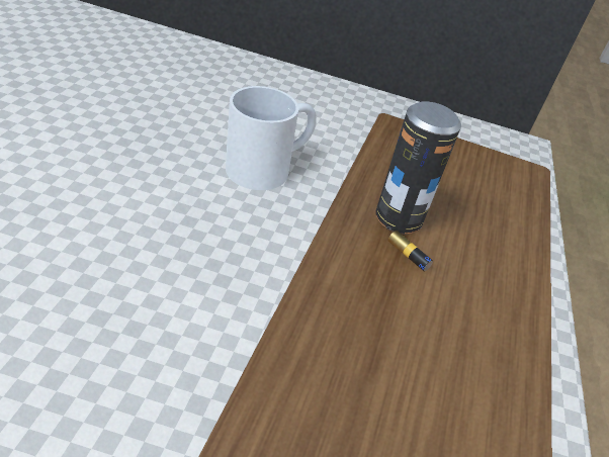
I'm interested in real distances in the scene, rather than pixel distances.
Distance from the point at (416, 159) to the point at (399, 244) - 9 centimetres
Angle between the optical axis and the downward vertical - 48 deg
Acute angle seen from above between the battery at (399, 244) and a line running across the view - 50 deg
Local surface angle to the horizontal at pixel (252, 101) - 90 deg
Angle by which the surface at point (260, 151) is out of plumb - 0 deg
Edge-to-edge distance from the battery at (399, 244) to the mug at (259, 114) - 13 centimetres
